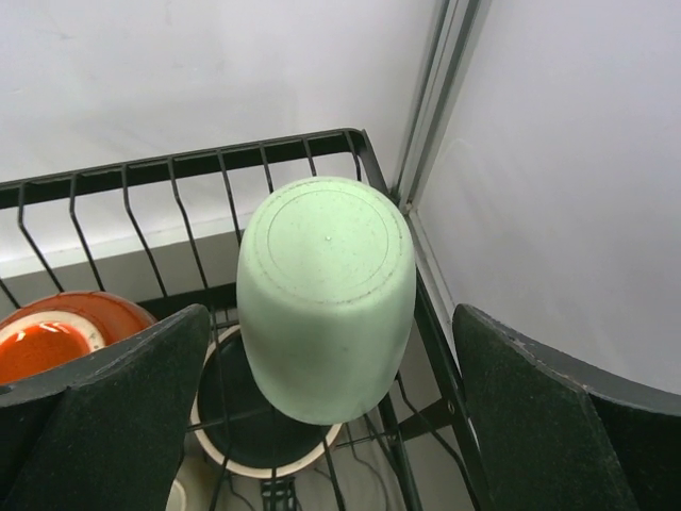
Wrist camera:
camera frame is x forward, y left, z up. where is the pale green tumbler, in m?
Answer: (0.115, 0.004, -0.004)
